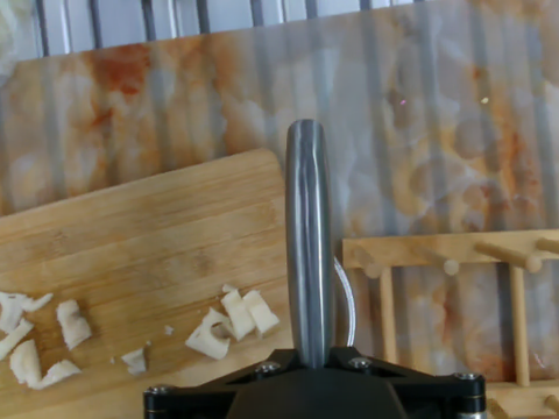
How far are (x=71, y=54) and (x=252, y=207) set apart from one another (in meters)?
0.18

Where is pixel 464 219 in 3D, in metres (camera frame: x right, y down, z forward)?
(0.138, 0.007, 0.385)

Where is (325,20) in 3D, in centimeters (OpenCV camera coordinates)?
(3.4, -14.0, 39.2)

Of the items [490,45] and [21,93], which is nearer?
[490,45]

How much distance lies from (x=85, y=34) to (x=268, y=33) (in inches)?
5.34

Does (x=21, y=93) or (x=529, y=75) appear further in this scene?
(x=21, y=93)

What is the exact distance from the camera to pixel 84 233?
388 mm

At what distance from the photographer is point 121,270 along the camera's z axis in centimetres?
38.6

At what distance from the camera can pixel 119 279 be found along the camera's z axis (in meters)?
0.39

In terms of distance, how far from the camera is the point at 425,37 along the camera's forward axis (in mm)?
386

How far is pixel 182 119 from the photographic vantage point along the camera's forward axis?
0.40 meters

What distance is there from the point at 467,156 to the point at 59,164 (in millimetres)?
303

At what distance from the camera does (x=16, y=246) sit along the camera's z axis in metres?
0.39

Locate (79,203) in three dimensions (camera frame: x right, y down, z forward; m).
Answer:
(-0.142, -0.004, 0.388)

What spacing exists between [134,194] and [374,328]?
7.92 inches

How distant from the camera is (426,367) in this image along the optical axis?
38.8cm

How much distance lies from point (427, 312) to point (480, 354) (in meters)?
0.05

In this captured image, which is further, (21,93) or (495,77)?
(21,93)

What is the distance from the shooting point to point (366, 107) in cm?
39.0

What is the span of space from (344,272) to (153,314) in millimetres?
141

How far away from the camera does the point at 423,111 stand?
387 mm
